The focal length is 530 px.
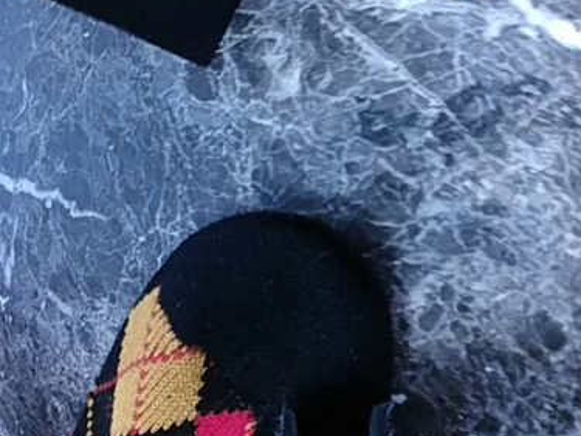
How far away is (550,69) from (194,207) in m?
0.090

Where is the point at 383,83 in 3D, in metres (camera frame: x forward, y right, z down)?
(0.107, 0.019, -0.028)

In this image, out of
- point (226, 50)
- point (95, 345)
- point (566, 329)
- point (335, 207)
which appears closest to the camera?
point (566, 329)

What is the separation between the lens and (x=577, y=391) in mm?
81

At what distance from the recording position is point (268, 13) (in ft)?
0.416

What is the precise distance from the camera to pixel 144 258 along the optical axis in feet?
0.472

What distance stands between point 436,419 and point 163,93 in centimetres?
11.0

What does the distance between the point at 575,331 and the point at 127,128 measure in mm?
130

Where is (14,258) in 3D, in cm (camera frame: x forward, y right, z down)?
(18.8, -10.7, 1.8)

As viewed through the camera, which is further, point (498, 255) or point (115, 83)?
point (115, 83)

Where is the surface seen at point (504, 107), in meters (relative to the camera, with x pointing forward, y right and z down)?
(0.092, 0.040, -0.020)

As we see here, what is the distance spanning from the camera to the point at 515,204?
0.090 metres

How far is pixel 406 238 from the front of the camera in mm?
102

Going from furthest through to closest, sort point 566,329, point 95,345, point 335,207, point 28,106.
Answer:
point 28,106 → point 95,345 → point 335,207 → point 566,329

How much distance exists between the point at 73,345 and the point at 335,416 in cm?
10.0

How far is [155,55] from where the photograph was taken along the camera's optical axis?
5.91 inches

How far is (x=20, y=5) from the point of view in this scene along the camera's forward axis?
0.216 meters

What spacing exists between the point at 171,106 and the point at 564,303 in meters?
0.111

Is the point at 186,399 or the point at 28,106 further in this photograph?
the point at 28,106

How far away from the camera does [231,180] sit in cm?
12.8

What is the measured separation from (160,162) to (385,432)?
0.094 m

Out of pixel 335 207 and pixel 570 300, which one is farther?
pixel 335 207

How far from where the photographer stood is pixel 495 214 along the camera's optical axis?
92mm
